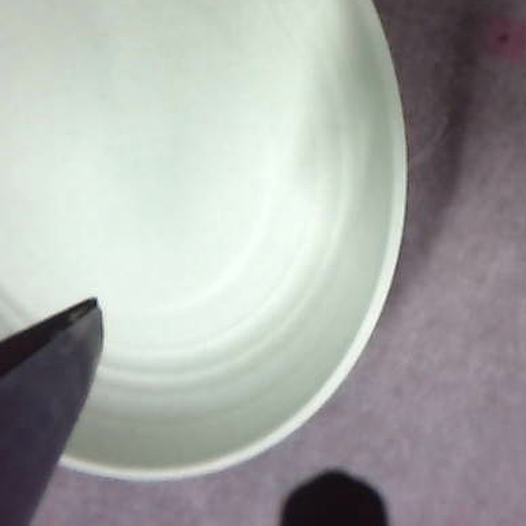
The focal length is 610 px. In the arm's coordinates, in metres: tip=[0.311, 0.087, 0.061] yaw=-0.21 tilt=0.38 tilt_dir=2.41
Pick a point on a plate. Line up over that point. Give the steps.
Plate: pixel (144, 117)
Going straight down, the gripper lands at: (376, 259)
Offset right in the picture ≈ -0.078 m
Offset up in the picture ≈ 0.038 m
Picture right, in the arm's axes = (cos(yaw), sin(yaw)) = (cos(-0.21), sin(-0.21)) = (0.978, -0.208)
Picture up, in the arm's axes = (-sin(yaw), cos(yaw)) = (0.208, 0.978)
Move = offset right × picture right + offset up × picture up = -0.078 × (0.978, -0.208) + 0.038 × (0.208, 0.978) = (-0.068, 0.053) m
Target = tip + move = (0.311, 0.087) + (-0.068, 0.053) = (0.243, 0.140) m
Length of the move = √((-0.068)² + 0.053²) = 0.086 m
Lined up to begin with (within 0.02 m)? 0.086 ≥ 0.02, so no
